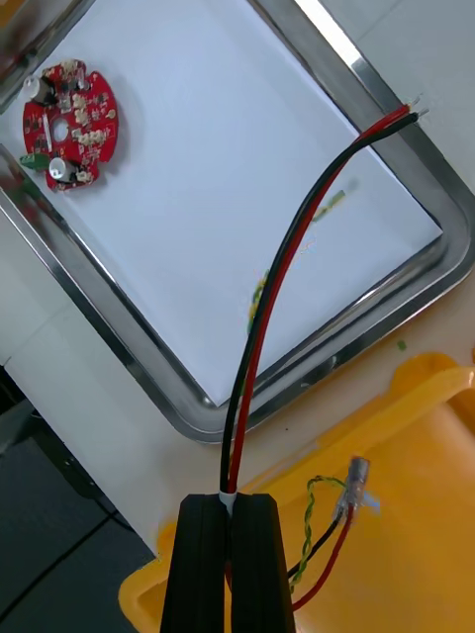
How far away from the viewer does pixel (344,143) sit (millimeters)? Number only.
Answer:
276
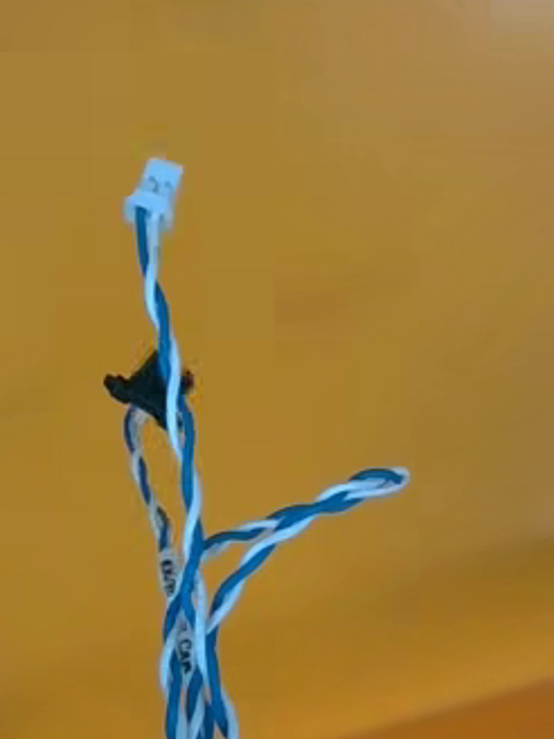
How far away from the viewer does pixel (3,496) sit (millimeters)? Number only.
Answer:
220
